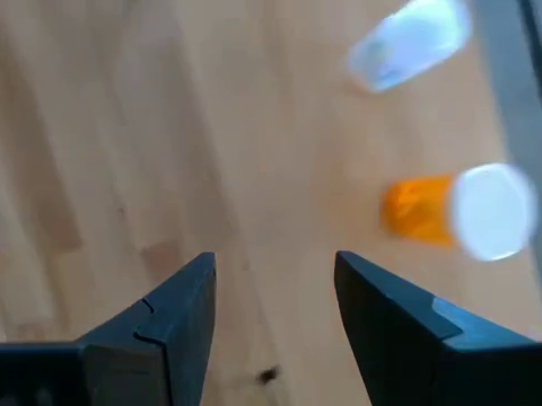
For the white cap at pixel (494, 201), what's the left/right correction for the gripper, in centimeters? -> 11.0 cm to the right
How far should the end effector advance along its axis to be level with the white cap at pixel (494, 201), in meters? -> about 0.071 m
